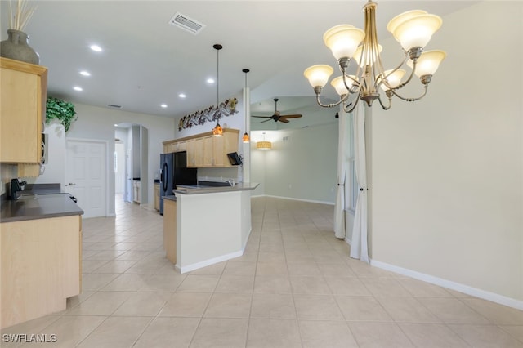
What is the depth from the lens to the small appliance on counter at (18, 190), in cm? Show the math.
Edge pixels: (17, 178), (17, 199)
True size across the line of sight ≈ 26.8 cm
Size in pixels = 199 − 178 = 21 px
Focal length ≈ 230 px
Depth = focal length × true size / size in pixels = 230 × 26.8 / 21 = 293.5 cm
